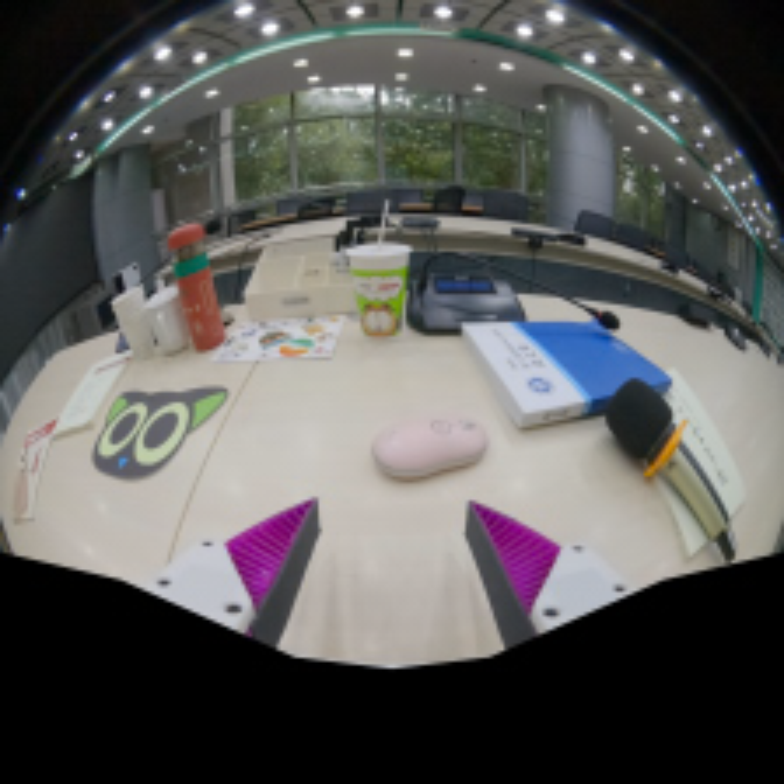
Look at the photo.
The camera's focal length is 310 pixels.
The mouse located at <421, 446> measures 5 cm across.
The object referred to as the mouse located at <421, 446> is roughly 10 cm long.
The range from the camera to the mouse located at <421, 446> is 25 cm.
